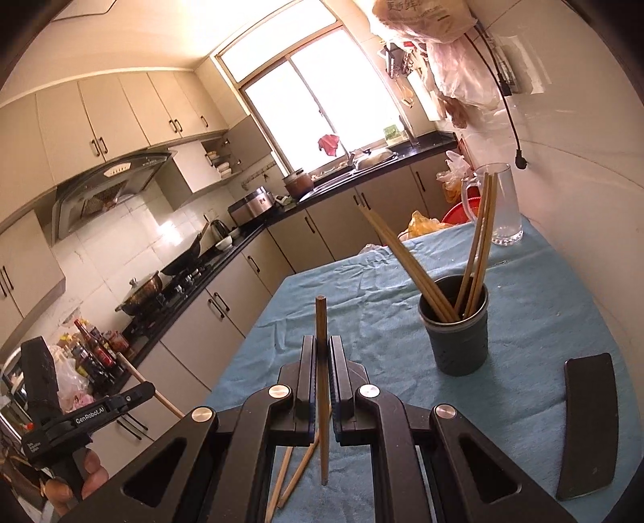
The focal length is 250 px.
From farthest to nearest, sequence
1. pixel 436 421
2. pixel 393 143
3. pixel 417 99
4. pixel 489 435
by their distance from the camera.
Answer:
pixel 393 143
pixel 417 99
pixel 489 435
pixel 436 421

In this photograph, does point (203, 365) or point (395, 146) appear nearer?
point (203, 365)

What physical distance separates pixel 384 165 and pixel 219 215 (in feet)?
5.049

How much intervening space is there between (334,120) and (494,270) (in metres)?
1.916

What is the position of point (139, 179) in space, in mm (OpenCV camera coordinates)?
(-1153, -643, 1209)

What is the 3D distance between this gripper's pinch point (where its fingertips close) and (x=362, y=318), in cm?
32.9

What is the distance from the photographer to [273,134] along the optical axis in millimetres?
1959

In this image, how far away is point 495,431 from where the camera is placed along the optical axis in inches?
6.61

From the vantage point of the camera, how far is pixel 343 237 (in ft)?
5.442

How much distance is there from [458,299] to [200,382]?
3.772 ft

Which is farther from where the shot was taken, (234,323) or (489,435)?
(234,323)

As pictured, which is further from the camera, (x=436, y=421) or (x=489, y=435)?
(x=489, y=435)

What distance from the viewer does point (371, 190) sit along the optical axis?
142.3 centimetres

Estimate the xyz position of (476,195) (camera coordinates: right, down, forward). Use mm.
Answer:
(818, -428, 1029)

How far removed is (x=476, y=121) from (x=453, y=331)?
3.020ft

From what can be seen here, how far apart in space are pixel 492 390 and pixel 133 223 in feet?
6.373

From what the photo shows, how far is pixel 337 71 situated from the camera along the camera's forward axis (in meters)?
1.484

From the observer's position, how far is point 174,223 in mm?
1672

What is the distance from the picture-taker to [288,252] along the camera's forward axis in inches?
73.24

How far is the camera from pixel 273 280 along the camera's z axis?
1.714 meters

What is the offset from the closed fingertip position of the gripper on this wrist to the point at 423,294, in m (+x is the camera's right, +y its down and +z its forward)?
(0.119, -0.018, 0.133)

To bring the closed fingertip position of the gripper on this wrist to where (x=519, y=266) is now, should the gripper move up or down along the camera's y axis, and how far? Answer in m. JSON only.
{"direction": "up", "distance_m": 0.057}

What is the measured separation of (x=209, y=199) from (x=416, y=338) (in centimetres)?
221.8

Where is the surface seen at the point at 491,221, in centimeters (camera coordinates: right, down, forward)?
(17.6, -5.8, 20.1)

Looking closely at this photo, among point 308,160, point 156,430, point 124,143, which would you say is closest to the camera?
point 156,430

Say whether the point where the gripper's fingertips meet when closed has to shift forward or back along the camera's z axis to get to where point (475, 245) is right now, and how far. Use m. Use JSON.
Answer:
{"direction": "forward", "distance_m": 0.099}

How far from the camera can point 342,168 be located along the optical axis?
6.172ft
